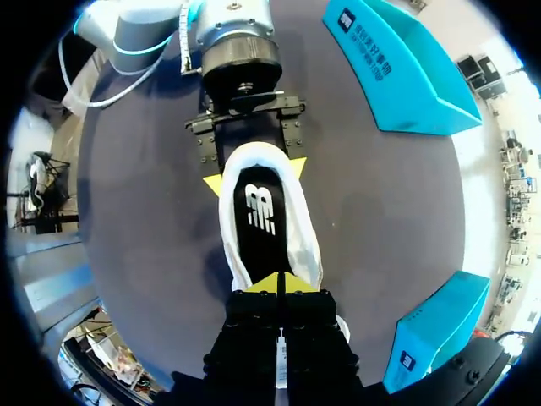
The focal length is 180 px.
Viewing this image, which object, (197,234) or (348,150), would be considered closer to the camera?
(197,234)

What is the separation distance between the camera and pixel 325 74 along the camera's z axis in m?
0.255

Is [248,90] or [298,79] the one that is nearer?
[248,90]

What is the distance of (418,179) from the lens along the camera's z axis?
28.3cm

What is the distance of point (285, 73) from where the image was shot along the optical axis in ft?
0.804

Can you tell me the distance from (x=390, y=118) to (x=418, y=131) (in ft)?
0.378

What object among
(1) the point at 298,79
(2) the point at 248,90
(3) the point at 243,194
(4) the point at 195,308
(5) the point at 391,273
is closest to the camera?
(2) the point at 248,90

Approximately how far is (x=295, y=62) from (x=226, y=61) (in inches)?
9.47

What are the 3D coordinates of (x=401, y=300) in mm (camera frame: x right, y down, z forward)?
(257, 199, 281)

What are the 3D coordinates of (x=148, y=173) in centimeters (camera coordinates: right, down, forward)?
(-20.9, -5.3, 21.6)

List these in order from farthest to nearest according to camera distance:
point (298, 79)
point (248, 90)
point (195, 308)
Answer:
point (298, 79) → point (195, 308) → point (248, 90)

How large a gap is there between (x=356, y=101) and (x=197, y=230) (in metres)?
0.341

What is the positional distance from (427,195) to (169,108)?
0.521 metres

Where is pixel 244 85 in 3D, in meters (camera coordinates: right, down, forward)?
(-0.031, -0.101, 0.120)

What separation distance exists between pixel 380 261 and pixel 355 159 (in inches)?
7.14

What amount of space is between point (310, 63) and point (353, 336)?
1.759 feet

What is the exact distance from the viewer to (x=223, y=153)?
0.233 m

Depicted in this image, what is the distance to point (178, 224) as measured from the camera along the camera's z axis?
0.736 ft

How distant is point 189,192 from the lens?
0.744ft

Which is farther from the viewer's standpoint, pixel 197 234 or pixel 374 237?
pixel 374 237

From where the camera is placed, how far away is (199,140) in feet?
0.546

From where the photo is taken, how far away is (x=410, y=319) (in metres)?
0.266

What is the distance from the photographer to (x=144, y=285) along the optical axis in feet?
0.698
